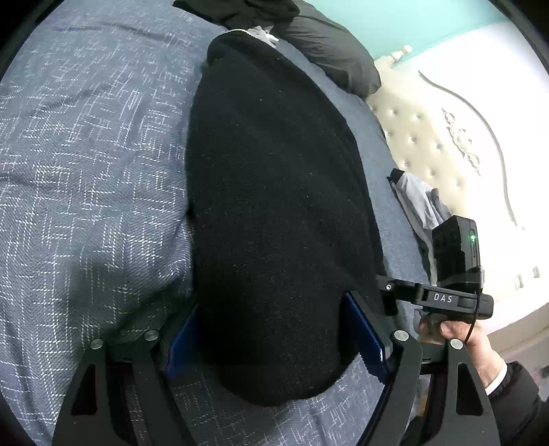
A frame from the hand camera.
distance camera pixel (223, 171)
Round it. 5 in or so.
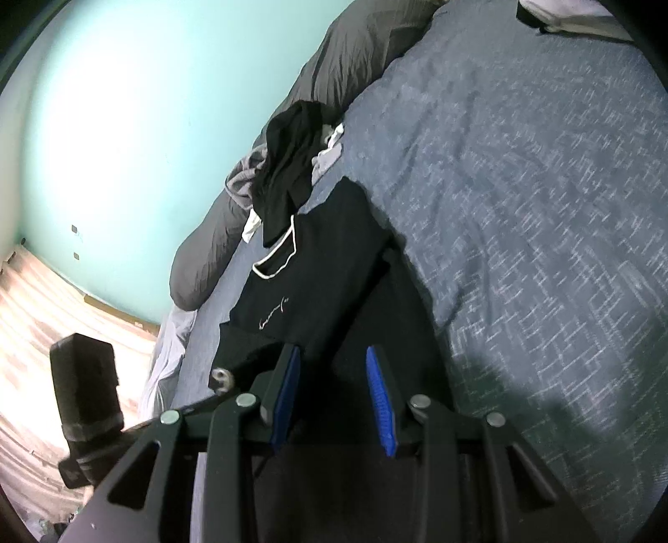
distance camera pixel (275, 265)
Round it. 20 in or so.
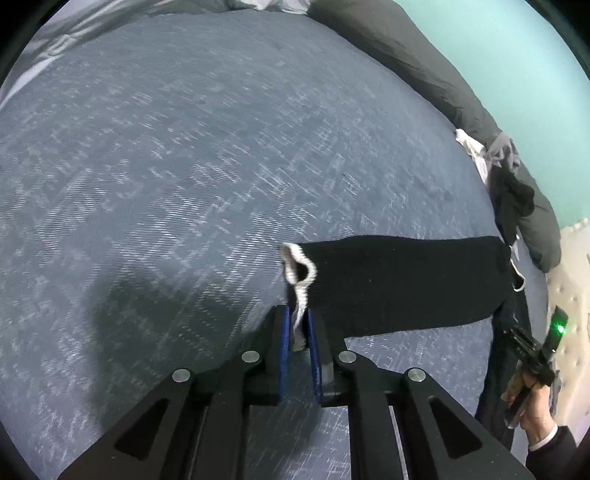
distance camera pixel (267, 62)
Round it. 9 in or so.
